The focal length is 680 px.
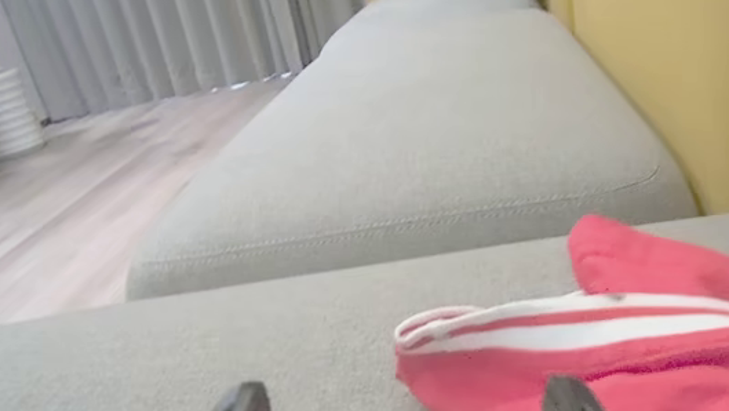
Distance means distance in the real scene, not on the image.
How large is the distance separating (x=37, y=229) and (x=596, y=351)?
2240 millimetres

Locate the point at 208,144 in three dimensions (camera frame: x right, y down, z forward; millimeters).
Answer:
(-588, -220, 2706)

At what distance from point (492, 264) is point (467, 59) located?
0.725m

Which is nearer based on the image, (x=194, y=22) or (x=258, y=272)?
(x=258, y=272)

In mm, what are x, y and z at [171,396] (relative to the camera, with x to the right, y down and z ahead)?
(-95, 93, 326)

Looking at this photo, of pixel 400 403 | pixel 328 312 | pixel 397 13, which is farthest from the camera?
pixel 397 13

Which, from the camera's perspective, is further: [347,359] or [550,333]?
[347,359]

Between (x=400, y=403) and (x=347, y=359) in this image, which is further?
(x=347, y=359)

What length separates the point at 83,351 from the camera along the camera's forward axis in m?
0.412

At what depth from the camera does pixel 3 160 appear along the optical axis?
3392mm

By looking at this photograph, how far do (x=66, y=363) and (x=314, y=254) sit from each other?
26.7 centimetres

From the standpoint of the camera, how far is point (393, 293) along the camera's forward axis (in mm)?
389

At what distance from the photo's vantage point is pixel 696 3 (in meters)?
0.610

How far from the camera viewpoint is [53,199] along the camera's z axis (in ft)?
8.043

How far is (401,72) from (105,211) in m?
1.401

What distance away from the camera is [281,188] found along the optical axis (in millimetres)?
699

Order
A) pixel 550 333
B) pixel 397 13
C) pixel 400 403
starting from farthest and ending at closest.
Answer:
pixel 397 13, pixel 400 403, pixel 550 333

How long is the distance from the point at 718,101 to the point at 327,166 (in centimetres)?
36.2

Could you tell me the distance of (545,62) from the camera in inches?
38.65

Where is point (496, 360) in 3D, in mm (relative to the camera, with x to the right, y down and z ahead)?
(41, 48, 204)

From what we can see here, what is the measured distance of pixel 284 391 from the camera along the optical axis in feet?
1.004

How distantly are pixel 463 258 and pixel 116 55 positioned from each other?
3916 mm

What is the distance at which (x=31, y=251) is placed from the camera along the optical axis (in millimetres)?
1952
